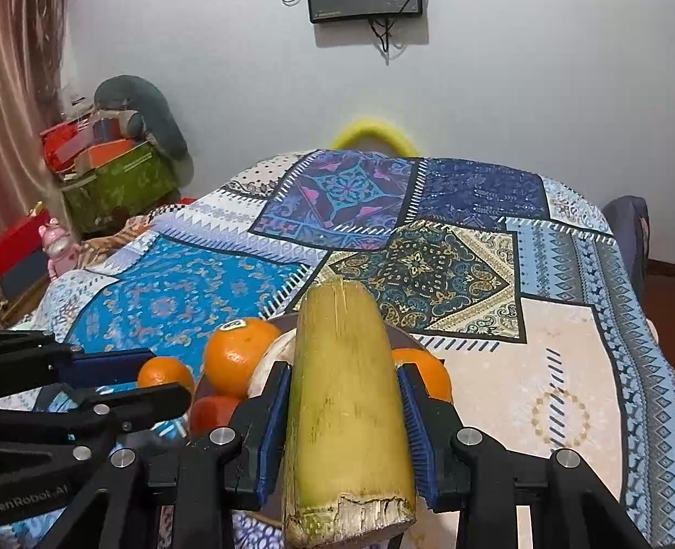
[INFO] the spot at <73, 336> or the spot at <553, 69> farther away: spot at <553, 69>
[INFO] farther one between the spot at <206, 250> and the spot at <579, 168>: spot at <579, 168>
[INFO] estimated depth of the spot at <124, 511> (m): 0.045
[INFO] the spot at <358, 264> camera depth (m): 0.398
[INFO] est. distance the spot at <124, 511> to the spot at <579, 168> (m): 1.463
